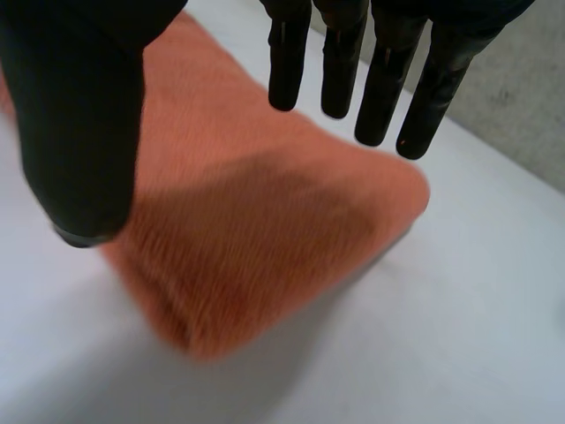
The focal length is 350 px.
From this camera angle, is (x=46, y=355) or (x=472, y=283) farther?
(x=472, y=283)

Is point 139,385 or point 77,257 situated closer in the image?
point 139,385

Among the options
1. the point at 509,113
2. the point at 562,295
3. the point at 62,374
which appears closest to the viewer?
the point at 62,374

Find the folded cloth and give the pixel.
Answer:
(256, 238)

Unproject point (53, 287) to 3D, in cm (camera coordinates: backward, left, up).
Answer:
(-13.8, 9.1, -3.1)

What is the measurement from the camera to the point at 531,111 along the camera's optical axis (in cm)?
55.5

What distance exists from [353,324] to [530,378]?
0.389 feet

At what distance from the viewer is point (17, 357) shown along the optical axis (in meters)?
0.120

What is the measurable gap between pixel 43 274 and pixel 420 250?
231 mm

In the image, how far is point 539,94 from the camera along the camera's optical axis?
54.3cm

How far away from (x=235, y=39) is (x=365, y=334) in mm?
412

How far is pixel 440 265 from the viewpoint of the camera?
0.252 meters

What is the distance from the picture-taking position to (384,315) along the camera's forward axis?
193 mm

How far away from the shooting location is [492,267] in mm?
280

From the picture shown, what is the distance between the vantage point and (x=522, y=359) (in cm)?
21.2

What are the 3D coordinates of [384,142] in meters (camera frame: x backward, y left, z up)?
(-0.387, -0.117, 0.074)

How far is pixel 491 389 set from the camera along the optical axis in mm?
185

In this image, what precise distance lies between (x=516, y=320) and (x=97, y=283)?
0.263 metres
